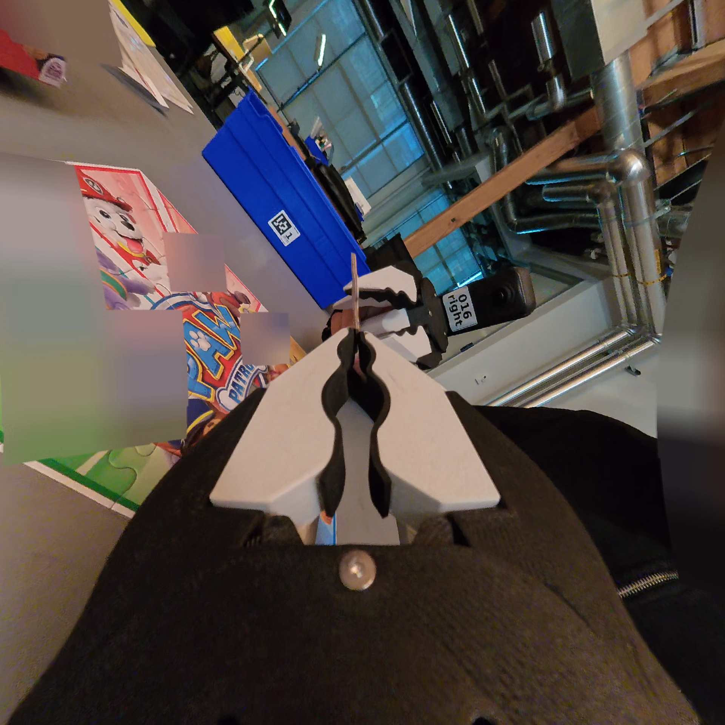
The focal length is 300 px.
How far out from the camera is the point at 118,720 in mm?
36

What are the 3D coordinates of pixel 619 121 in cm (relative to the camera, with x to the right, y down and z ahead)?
(177.1, -165.9, 209.3)

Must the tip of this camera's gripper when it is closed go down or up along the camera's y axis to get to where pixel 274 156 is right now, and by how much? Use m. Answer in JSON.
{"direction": "up", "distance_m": 0.258}

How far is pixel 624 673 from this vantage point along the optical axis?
4.0 centimetres

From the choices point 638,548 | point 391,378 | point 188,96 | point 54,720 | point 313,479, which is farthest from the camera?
point 188,96

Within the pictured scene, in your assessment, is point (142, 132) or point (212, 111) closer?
point (142, 132)

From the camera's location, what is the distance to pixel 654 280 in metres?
2.303

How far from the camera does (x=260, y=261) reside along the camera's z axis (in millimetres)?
381

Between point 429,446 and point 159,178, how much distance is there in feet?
1.091

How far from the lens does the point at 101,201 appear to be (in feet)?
0.615

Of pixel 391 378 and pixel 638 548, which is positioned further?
pixel 638 548

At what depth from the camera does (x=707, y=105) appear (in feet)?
7.219

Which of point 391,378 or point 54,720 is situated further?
point 391,378

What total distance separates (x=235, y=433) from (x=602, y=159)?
306.0 cm

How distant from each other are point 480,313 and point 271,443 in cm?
25.9

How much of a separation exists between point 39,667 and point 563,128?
3.540 m

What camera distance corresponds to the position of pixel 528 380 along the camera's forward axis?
3194 mm

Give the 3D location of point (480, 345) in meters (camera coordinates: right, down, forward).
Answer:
(1.240, -0.176, 3.186)

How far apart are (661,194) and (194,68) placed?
4.849m

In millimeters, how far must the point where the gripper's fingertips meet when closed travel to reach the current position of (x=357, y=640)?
122

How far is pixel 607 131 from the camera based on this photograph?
217.2 centimetres

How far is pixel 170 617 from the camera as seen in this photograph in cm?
4.5

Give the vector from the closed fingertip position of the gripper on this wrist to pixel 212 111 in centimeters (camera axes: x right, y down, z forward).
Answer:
(-156.4, -260.6, 302.4)

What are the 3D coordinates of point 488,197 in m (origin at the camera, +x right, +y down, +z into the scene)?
(1.109, -1.447, 2.670)

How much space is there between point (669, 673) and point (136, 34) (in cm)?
91.8

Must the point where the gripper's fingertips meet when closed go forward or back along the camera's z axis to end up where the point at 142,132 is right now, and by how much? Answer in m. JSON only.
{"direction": "forward", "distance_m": 0.138}

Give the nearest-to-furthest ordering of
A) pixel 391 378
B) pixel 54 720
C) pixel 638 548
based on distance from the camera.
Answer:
pixel 54 720 < pixel 391 378 < pixel 638 548
